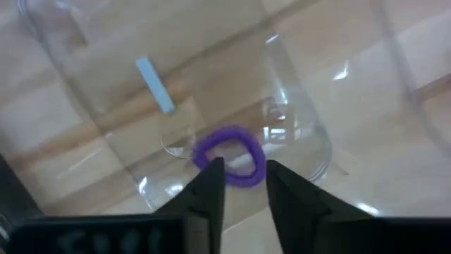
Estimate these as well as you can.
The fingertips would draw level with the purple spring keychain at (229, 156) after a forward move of 6.2 centimeters.
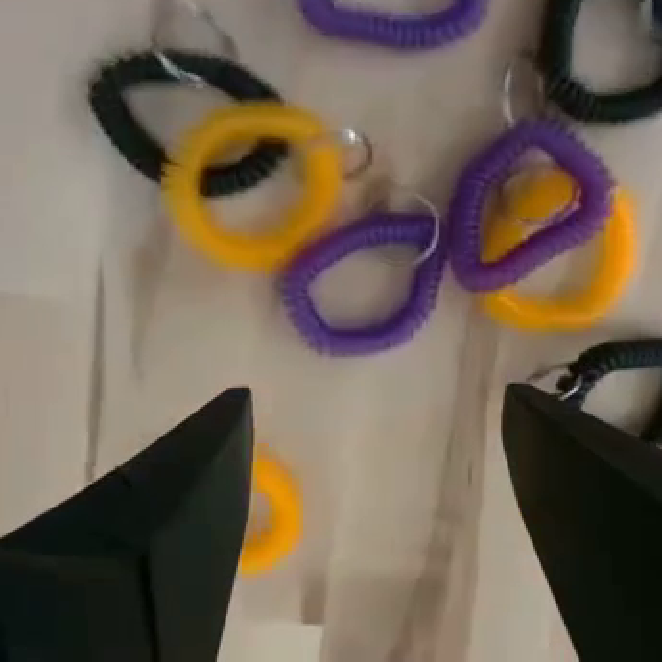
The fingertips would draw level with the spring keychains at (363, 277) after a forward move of 9.2 centimeters.
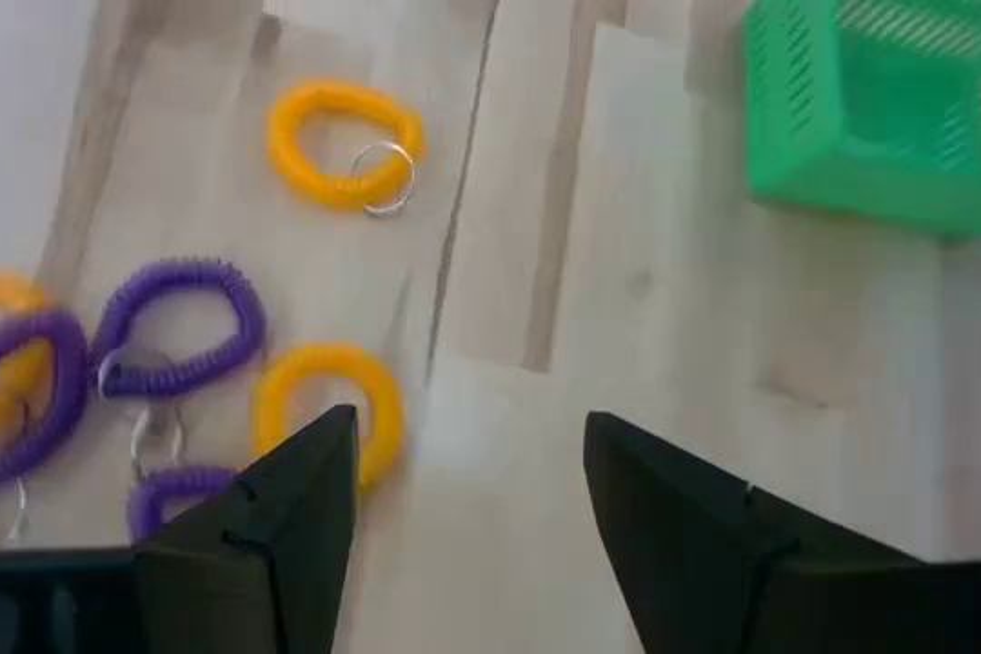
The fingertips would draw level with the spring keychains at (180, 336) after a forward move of 8.2 centimeters.
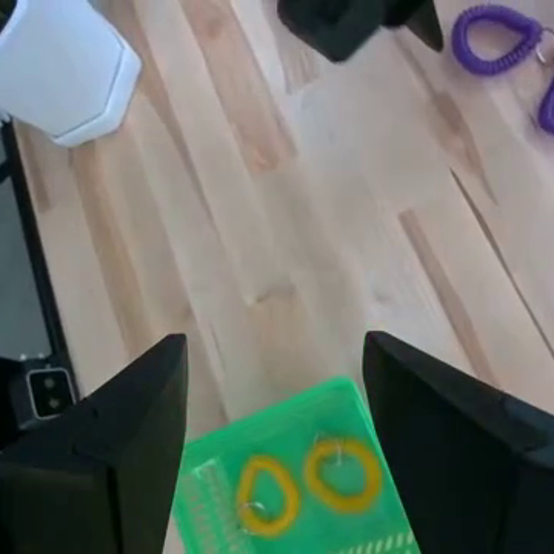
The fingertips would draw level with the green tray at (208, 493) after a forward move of 19.6 centimeters.
